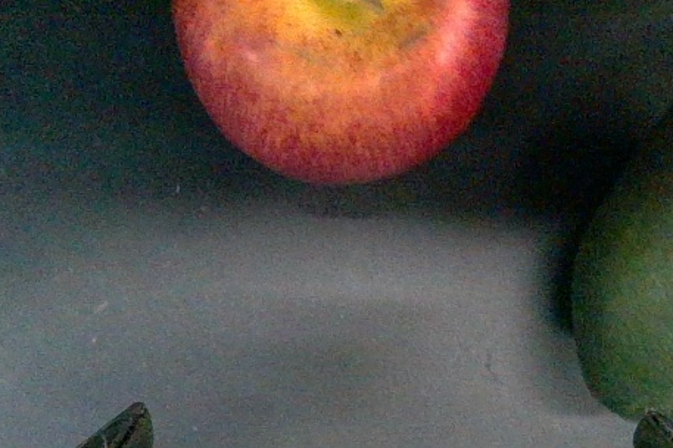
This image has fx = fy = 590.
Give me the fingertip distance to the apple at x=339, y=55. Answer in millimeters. around 71 mm
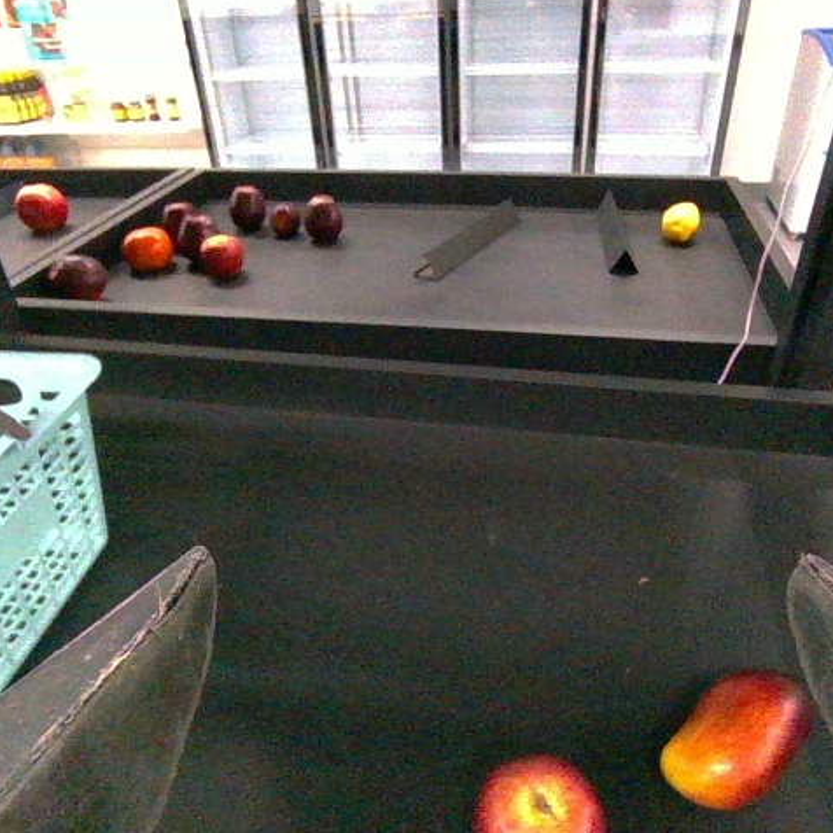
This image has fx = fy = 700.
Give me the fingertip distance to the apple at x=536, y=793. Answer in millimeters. around 366 mm
